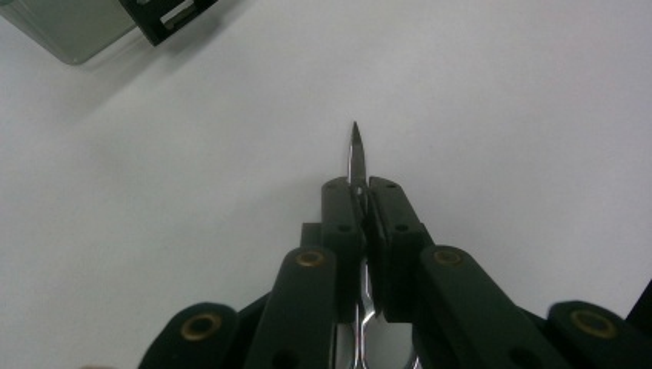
**Question:** I'd like the distance from the camera to the spot at <612, 211>.
**Answer:** 13.3 cm

**Question:** depth from camera for the spot at <488, 269>
**Answer:** 12.2 cm

**Question:** What distance separates the spot at <186, 179> from the spot at <280, 63>?
**Answer:** 5.3 cm

**Question:** So how far away from us is the spot at <148, 222> in this picture?
**Answer:** 10.8 cm

**Question:** Find out if the spot at <186, 179> is farther than 5 cm from the camera
**Answer:** yes

